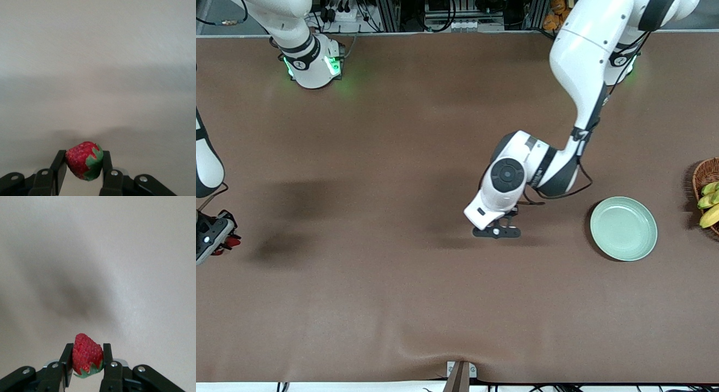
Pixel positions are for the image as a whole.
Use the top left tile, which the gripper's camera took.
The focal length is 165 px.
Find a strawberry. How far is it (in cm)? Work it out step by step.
Position in the image: (83, 160)
Edges: (78, 144), (95, 178)
Span in pixels = sqrt((95 - 78)^2 + (178 - 144)^2) = 38 px
Physical span ≈ 3.2 cm
Distance = focal length * physical span / span in pixels = 165 * 3.2 / 38 = 13.9 cm
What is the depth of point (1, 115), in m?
0.189
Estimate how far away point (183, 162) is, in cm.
20.6
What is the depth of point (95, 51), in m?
0.177
